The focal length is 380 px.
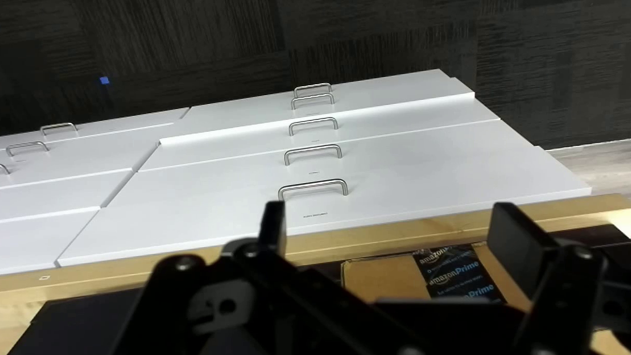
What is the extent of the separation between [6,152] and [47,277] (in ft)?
2.519

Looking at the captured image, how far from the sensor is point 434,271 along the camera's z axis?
42.0cm

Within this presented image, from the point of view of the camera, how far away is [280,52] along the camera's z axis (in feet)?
4.127

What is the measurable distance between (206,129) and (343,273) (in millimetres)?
657

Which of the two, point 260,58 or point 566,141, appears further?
point 566,141

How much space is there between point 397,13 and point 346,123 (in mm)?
546

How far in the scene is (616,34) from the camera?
4.106 feet

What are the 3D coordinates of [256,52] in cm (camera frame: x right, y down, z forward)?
(-19.5, -41.3, 125.8)

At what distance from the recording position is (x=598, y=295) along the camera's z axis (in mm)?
91

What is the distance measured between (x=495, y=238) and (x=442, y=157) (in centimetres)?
53.5

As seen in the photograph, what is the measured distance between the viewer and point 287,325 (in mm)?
95

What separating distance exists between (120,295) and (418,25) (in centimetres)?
113.6

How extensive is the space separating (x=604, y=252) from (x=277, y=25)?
3.505 feet

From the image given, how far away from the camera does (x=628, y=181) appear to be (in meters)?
1.568

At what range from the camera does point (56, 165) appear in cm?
91.9

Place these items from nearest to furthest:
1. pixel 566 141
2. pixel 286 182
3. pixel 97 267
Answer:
1. pixel 97 267
2. pixel 286 182
3. pixel 566 141

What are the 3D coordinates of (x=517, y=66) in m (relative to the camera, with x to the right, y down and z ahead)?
(0.694, -0.382, 1.300)

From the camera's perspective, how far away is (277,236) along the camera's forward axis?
0.127 metres

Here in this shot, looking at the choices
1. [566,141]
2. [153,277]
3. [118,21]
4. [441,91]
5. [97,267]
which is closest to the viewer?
[153,277]

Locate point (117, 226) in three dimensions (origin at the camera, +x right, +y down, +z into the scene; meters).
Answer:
(-0.324, 0.080, 0.623)

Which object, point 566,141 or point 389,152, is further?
point 566,141

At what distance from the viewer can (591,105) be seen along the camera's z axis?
1.382 meters

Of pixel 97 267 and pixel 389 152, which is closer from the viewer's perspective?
pixel 97 267
